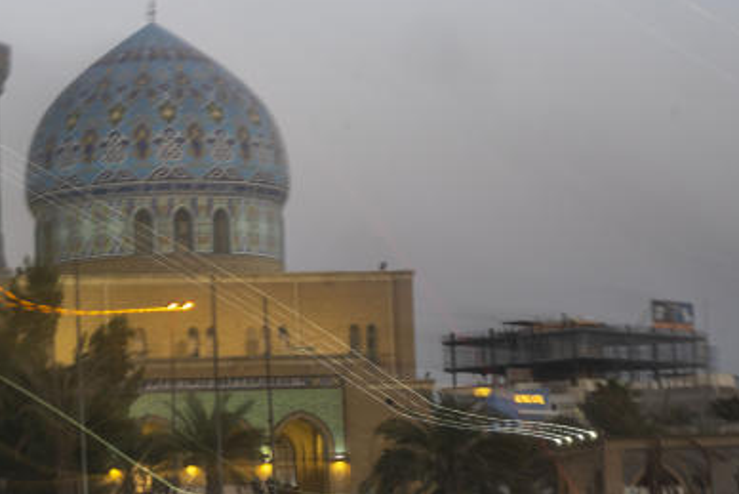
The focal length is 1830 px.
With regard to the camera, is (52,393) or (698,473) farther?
(698,473)

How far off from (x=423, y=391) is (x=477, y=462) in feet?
25.1

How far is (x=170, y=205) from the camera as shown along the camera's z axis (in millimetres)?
54022

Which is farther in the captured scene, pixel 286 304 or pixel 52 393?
pixel 286 304

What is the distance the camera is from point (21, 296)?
122ft

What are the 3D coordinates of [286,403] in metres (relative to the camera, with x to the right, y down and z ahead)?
(-2.23, 4.21, 49.34)

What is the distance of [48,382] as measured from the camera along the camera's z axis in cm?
3649

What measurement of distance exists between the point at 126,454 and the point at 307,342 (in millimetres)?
15859

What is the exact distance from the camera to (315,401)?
49.4m

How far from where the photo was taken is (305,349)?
51391 millimetres

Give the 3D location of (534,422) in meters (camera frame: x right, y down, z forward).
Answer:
(4.16, 4.45, 46.79)

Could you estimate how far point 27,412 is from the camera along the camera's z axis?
119 ft

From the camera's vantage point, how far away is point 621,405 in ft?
188

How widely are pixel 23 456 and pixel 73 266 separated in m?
18.2

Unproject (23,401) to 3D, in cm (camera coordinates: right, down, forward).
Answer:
(-693, 309, 3627)

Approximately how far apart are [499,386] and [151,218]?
49.3 ft

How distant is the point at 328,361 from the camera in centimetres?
5005

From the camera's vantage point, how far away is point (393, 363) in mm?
53931

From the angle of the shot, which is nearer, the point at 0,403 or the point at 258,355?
the point at 0,403

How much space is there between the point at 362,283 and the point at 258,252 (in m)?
3.28
